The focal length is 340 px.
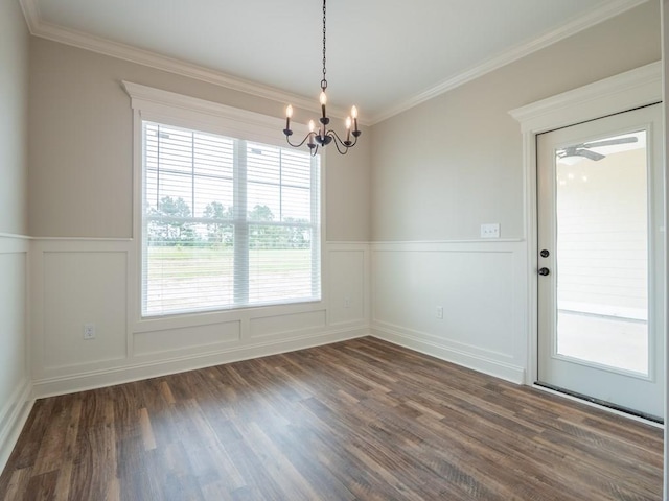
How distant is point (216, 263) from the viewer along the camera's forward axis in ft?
10.9

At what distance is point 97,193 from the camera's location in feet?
9.09

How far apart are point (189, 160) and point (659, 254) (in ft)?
12.1

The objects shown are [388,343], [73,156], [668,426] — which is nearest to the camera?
[668,426]

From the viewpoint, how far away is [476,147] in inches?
125

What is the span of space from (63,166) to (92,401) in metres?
1.82

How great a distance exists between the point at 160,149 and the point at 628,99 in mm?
3631

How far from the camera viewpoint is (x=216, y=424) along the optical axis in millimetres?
2168

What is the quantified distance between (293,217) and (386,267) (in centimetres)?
131

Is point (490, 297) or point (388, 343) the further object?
point (388, 343)

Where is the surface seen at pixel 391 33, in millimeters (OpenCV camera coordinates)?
(449, -1708, 2648)

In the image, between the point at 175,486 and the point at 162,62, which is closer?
the point at 175,486

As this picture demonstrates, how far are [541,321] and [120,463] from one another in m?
3.05

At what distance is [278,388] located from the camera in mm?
2725

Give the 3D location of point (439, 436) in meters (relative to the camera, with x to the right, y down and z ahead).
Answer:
(0.63, 1.12, 2.03)

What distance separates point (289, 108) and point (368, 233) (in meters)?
2.52

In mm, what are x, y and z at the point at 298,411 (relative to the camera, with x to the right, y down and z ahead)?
(-251, 1125, 2344)

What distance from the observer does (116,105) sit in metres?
2.83

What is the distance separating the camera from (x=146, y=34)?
105 inches

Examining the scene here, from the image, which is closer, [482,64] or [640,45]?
[640,45]

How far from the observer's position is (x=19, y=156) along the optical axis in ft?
7.52

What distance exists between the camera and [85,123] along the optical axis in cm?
272

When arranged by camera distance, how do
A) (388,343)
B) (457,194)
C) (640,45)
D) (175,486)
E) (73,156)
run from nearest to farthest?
1. (175,486)
2. (640,45)
3. (73,156)
4. (457,194)
5. (388,343)
